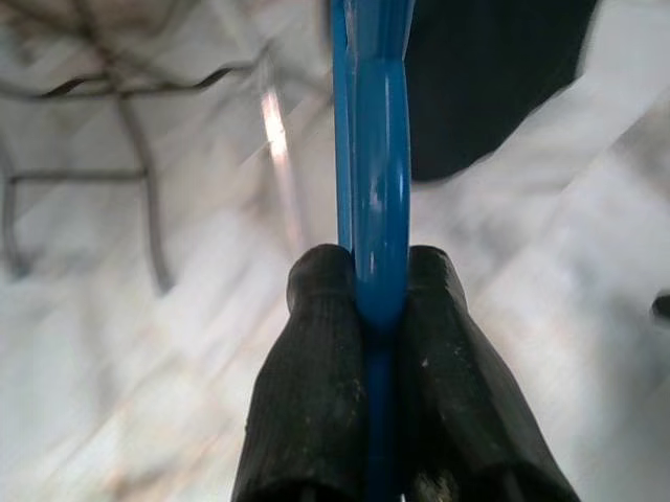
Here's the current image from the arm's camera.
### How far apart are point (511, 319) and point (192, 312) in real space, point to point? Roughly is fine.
approximately 56 cm

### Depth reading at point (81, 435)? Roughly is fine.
approximately 73 cm

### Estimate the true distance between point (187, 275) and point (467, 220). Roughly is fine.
approximately 54 cm

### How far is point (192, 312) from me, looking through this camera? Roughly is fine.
approximately 78 cm

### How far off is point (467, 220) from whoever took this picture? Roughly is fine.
approximately 77 cm

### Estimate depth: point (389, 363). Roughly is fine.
approximately 7 cm

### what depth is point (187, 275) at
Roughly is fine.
approximately 81 cm

